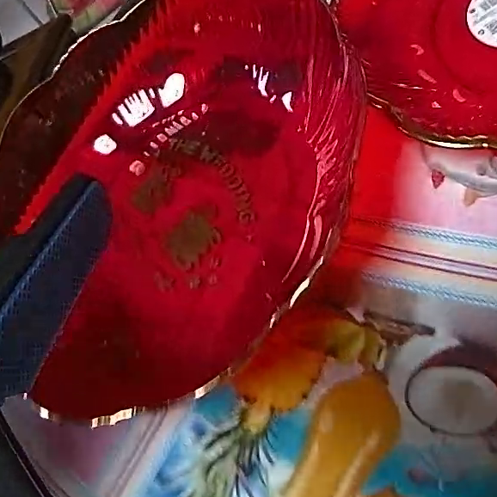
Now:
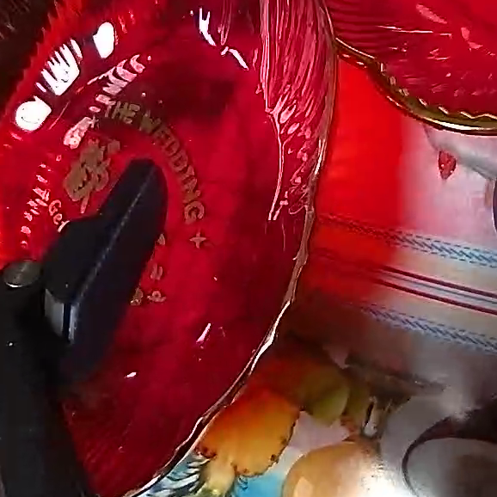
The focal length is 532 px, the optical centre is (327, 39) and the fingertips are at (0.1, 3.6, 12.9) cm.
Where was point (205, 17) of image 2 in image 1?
[265, 74]
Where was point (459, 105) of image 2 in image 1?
[448, 133]
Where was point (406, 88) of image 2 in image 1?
[411, 124]
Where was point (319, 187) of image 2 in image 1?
[349, 196]
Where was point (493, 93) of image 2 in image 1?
[473, 127]
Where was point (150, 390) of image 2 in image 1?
[200, 350]
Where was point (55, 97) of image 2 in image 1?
[121, 135]
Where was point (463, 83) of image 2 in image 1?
[452, 122]
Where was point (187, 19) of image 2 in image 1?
[242, 76]
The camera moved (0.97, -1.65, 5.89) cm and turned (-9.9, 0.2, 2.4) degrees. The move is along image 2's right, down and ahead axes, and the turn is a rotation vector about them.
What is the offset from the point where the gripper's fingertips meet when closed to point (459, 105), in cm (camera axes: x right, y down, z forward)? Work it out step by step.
In image 1: (448, 133)
Lens distortion: small
With the camera's turn undone = (448, 133) rotated by (9.9, -0.2, -2.4) degrees = (446, 35)
Parallax in y = 35 − 105 = -70 px
Pixels from centre = 35 − 39 = -4 px
Depth = (focal length × move down − pixels from centre × move ahead) / parallax = (532 × (-1.65) − (-4) × 5.89) / (-70) = (-877.8 − (-23.56)) / (-70) = -854.24 / (-70) = 12.2 cm
Right of the camera = (x − centre x) × depth / focal length = (459 − 327) × 12.2 / 532 = 3.0 cm
Down from the camera = (y − centre y) × depth / focal length = (105 − 39) × 12.2 / 532 = 1.5 cm
From the fingertips = (right, down, depth) − fingertips = (3.0, 1.5, 12.2) − (0.1, 3.6, 12.9) = (2.9, -2.1, -0.7) cm
If I closed now, would that point be between the fingertips? no
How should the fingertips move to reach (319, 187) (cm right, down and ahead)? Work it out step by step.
In image 1: (349, 196)
Lens distortion: small
With the camera's turn undone = (349, 196) rotated by (9.9, -0.2, -2.4) degrees = (351, 99)
Parallax in y = 99 − 187 = -88 px
Pixels from centre = 99 − 39 = 60 px
Depth = (focal length × move down − pixels from centre × move ahead) / parallax = (532 × (-1.65) − 60 × 5.89) / (-88) = (-877.8 − 353.4) / (-88) = -1231.2 / (-88) = 14.0 cm
Right of the camera = (x − centre x) × depth / focal length = (319 − 327) × 14.0 / 532 = -0.2 cm
Down from the camera = (y − centre y) × depth / focal length = (187 − 39) × 14.0 / 532 = 3.9 cm
From the fingertips = (right, down, depth) − fingertips = (-0.2, 3.9, 14.0) − (0.1, 3.6, 12.9) = (-0.3, 0.3, 1.1) cm
If I closed now, would that point be between the fingertips? maybe
